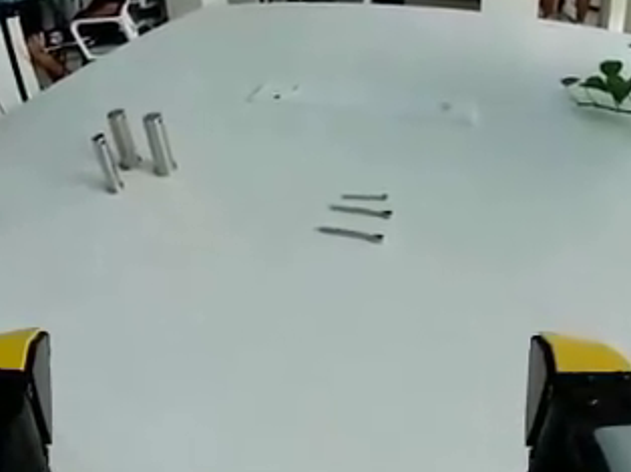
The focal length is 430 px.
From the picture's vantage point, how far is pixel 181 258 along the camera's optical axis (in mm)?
329

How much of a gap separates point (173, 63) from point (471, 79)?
51.0 centimetres

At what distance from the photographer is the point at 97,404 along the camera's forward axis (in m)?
0.23

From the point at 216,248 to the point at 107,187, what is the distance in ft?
0.53

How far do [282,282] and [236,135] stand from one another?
0.23 metres

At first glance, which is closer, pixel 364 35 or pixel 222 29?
pixel 364 35

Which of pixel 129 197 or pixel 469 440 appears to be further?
pixel 129 197

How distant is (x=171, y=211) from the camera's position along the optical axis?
1.226 ft

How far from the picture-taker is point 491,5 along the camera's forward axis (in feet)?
7.42

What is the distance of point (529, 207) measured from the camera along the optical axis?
0.35 meters

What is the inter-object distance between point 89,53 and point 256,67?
194.5cm

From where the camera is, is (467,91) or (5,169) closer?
(5,169)

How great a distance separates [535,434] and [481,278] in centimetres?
19.8

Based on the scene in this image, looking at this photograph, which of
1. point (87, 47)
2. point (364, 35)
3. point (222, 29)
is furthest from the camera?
point (87, 47)

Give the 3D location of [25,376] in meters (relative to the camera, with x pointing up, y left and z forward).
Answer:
(-0.047, 0.084, 0.103)

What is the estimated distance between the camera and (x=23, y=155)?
46.7 centimetres

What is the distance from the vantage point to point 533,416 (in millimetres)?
117

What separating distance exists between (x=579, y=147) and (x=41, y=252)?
57.1cm

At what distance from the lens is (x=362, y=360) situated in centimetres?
25.7

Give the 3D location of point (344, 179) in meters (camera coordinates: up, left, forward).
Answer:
(0.052, -0.028, 0.399)

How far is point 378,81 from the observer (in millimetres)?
572

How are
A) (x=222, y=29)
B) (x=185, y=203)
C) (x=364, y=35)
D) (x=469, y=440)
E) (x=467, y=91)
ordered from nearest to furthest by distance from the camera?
(x=469, y=440) < (x=185, y=203) < (x=467, y=91) < (x=364, y=35) < (x=222, y=29)

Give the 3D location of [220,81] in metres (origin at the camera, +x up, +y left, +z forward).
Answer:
(0.233, 0.144, 0.605)
